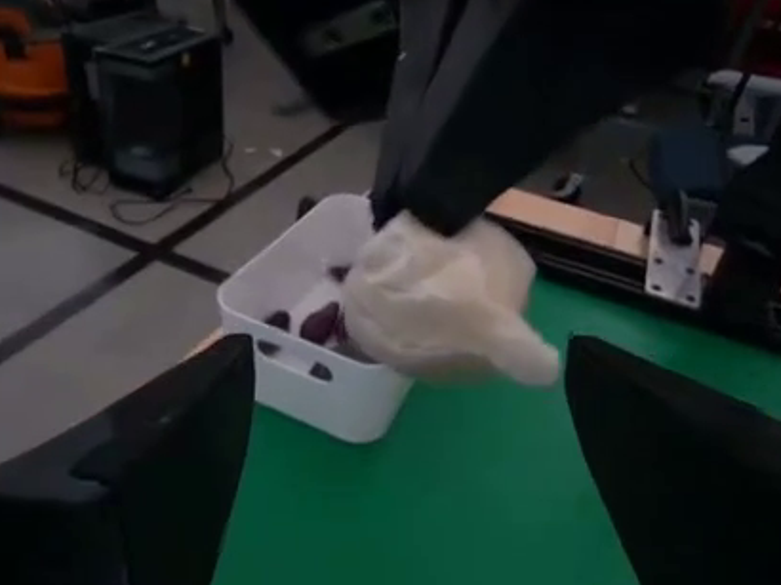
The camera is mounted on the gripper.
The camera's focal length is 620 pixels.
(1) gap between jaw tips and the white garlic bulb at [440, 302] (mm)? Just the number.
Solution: 14
